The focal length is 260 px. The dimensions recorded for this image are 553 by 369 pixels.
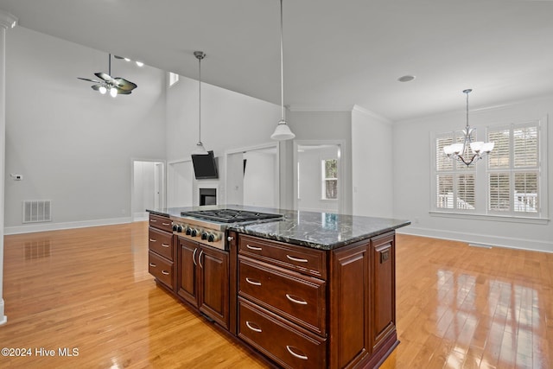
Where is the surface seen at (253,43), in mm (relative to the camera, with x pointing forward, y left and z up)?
(2807, 244, 1499)

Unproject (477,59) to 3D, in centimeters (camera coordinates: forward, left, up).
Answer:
(316, -241, 150)

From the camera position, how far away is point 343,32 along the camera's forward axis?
2588 millimetres

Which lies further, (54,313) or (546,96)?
(546,96)

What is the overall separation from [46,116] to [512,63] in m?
9.33

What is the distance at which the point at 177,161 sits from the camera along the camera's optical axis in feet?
27.4

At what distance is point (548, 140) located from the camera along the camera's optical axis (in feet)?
14.8

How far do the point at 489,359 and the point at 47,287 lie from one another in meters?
4.31

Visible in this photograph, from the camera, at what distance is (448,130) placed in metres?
5.58

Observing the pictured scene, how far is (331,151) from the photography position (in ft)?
26.6

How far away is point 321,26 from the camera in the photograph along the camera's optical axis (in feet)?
8.14

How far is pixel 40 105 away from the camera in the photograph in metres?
6.52

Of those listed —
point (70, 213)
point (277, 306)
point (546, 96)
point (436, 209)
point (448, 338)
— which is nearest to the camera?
point (277, 306)

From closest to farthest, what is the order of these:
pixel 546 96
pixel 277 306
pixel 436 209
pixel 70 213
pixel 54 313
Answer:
1. pixel 277 306
2. pixel 54 313
3. pixel 546 96
4. pixel 436 209
5. pixel 70 213

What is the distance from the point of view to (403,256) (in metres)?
4.33

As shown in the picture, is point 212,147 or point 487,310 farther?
point 212,147

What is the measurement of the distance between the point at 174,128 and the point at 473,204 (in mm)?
8289

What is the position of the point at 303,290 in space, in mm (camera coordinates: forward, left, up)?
(1478, -153, -596)

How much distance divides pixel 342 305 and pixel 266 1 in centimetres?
230

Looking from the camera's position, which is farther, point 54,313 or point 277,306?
point 54,313

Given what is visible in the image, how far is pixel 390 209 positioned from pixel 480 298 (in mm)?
3640

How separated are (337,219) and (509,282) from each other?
2.57m

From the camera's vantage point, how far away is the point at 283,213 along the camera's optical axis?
2.86m
